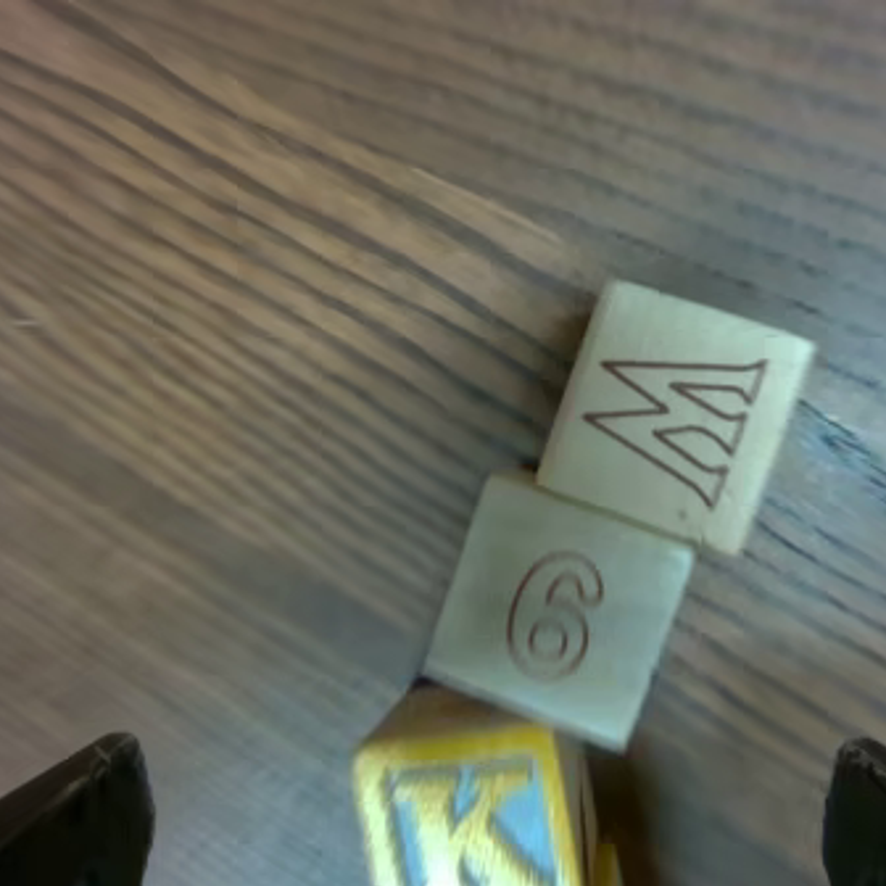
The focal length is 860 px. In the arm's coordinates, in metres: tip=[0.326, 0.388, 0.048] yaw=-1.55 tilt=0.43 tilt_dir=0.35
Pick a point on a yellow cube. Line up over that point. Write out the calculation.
Yellow cube: pixel (470, 773)
Going straight down, the gripper lands at: (506, 721)
Gap right in the picture ≈ -0.005 m
Gap up in the picture ≈ -0.008 m
Picture right, in the arm's axes = (cos(yaw), sin(yaw)) = (cos(-1.55), sin(-1.55)) = (0.021, -1.000)
Picture up, in the arm's axes = (-sin(yaw), cos(yaw)) = (1.000, 0.021)
Move = gap right × picture right + gap up × picture up = -0.005 × (0.021, -1.000) + (-0.008) × (1.000, 0.021) = (-0.008, 0.005) m
Goal = tip + move = (0.326, 0.388) + (-0.008, 0.005) = (0.318, 0.393) m
Length of the move = √((-0.008)² + 0.005²) = 0.009 m
Lined up before the move (within 0.02 m)? 0.009 < 0.02, so yes
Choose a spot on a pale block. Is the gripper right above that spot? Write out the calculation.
Pale block: pixel (686, 378)
Going straight down, the gripper lands at: (506, 721)
Gap right in the picture ≈ 0.024 m
Gap up in the picture ≈ 0.047 m
Picture right, in the arm's axes = (cos(yaw), sin(yaw)) = (cos(-1.55), sin(-1.55)) = (0.021, -1.000)
Picture up, in the arm's axes = (-sin(yaw), cos(yaw)) = (1.000, 0.021)
Move = gap right × picture right + gap up × picture up = 0.024 × (0.021, -1.000) + 0.047 × (1.000, 0.021) = (0.048, -0.023) m
Goal = tip + move = (0.326, 0.388) + (0.048, -0.023) = (0.374, 0.365) m
Length of the move = √(0.048² + (-0.023)²) = 0.053 m
Lined up (within 0.02 m)? 0.053 ≥ 0.02, so no
